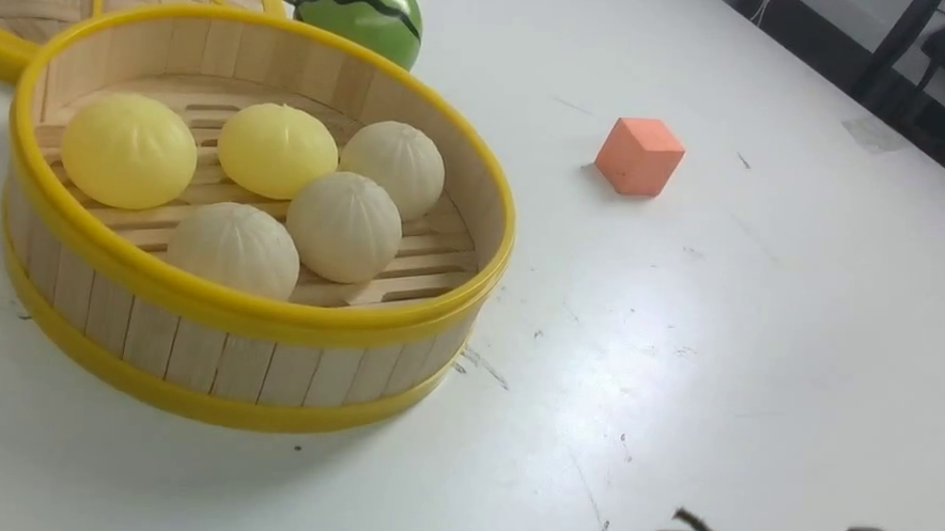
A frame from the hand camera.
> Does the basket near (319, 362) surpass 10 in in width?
no
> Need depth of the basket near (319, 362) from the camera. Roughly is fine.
It's 15 in away.
